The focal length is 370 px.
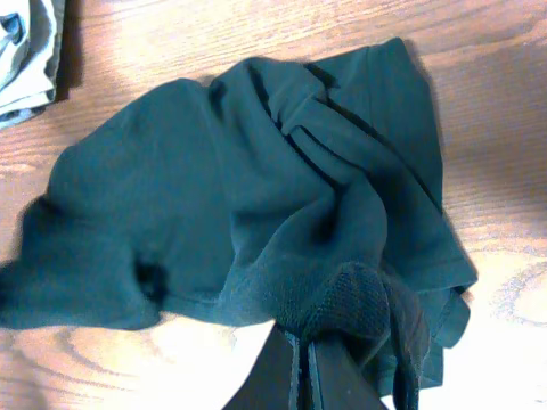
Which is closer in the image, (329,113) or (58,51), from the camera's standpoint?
(329,113)

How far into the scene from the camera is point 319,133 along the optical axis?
1.105 feet

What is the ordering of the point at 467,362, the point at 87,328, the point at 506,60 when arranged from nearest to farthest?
1. the point at 467,362
2. the point at 506,60
3. the point at 87,328

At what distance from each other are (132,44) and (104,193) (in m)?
0.21

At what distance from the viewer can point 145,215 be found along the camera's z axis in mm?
401

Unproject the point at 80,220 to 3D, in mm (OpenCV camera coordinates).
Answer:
(-212, 17, 422)

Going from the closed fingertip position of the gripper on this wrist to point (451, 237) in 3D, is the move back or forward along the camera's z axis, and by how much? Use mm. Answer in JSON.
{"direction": "forward", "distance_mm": 193}

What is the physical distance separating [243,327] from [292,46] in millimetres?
292

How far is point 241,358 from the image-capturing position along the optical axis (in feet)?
1.12

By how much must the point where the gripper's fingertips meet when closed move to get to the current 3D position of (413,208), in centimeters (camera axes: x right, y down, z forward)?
(11.0, -3.1, 20.6)

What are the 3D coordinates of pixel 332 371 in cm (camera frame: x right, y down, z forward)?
(1.0, 2.9, 6.3)

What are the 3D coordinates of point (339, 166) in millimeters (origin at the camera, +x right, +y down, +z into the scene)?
(59, -34, 326)

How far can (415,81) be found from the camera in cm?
32.5

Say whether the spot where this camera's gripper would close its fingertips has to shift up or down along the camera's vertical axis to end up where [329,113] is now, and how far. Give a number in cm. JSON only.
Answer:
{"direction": "up", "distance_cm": 11.8}

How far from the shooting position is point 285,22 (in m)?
0.41

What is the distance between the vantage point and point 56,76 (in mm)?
538

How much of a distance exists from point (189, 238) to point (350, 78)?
224mm

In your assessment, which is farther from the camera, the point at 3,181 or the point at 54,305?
the point at 3,181

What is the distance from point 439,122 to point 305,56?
15.6 cm

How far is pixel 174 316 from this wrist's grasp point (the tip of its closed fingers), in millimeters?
312

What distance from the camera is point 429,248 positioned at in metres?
0.29

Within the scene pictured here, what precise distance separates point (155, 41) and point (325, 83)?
0.817 ft

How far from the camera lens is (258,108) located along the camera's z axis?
366mm

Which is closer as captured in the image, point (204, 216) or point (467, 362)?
point (467, 362)

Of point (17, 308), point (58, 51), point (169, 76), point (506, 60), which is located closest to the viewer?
point (506, 60)

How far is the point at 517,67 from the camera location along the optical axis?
29.9 centimetres

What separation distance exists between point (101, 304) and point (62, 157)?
174 millimetres
